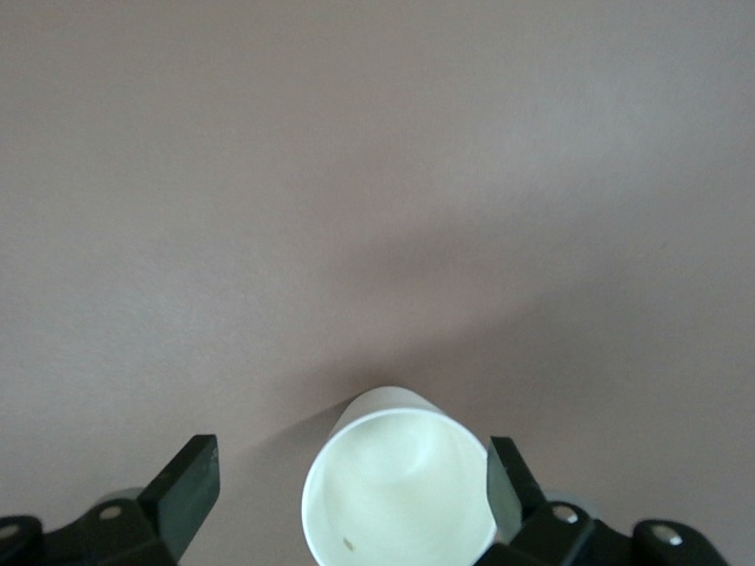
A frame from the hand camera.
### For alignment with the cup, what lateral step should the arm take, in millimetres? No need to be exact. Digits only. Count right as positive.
17

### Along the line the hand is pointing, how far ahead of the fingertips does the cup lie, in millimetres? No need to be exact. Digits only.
73

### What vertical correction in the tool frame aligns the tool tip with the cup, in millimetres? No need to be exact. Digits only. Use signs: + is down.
55

